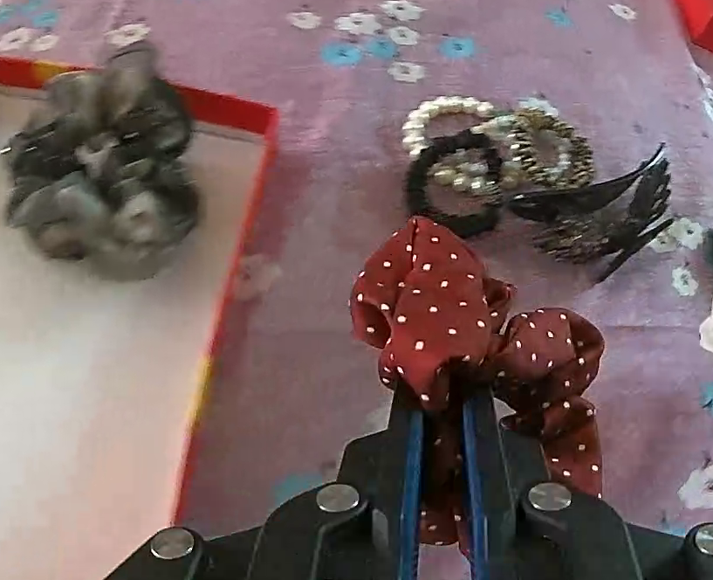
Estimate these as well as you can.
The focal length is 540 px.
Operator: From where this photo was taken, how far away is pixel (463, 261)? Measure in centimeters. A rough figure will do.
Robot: Seen from the camera, pixel (463, 261) lies at a depth of 13 centimeters.
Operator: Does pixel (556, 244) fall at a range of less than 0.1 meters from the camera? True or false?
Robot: false
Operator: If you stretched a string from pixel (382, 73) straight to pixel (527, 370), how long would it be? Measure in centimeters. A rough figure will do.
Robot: The estimated distance from pixel (527, 370) to pixel (382, 73) is 24 centimeters.
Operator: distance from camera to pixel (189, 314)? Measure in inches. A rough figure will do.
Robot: The range from the camera to pixel (189, 314) is 9 inches.
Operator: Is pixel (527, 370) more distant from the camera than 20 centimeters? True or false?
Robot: false
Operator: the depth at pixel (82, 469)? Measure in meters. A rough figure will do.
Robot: In this image, the depth of pixel (82, 469) is roughly 0.19 meters.
